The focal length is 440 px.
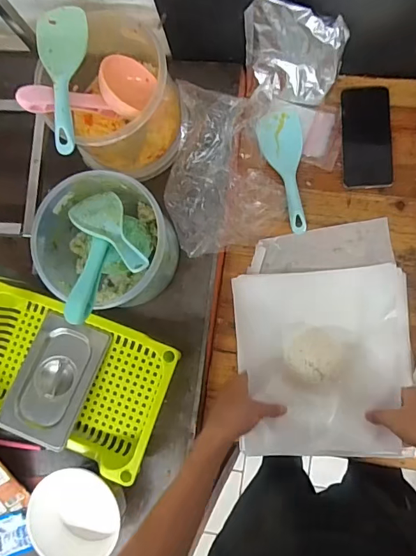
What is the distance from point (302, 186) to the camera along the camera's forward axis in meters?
0.69

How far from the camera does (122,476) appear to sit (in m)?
0.57

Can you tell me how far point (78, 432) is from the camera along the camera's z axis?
0.64 metres

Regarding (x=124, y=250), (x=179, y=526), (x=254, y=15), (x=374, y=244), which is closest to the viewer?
(x=179, y=526)

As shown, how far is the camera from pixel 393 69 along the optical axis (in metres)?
0.65

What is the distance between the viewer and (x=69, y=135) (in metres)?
0.56

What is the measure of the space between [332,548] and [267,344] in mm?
293

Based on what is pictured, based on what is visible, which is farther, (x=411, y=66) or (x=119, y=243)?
(x=411, y=66)

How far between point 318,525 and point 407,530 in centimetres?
10.8

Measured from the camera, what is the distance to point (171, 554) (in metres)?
0.43

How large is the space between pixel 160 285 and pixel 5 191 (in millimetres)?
333

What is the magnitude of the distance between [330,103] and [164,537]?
64.8 cm

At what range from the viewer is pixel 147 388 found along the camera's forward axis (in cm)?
64.1

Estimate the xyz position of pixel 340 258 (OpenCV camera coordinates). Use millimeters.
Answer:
(205, -30, 676)

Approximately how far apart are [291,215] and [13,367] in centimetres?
48.7

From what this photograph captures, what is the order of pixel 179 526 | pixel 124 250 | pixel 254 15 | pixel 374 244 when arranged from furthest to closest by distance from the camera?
pixel 374 244 → pixel 254 15 → pixel 124 250 → pixel 179 526

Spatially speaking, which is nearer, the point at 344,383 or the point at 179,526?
the point at 179,526

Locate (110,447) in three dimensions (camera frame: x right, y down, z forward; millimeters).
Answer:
(-140, 245, 630)

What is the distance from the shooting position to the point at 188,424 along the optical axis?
61.7 centimetres

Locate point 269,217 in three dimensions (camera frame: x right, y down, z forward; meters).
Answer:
(0.096, -0.094, 0.687)

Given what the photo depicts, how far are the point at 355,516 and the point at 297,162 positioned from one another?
1.623ft

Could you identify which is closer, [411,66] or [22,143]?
[411,66]

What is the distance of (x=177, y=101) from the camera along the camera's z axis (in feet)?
2.06
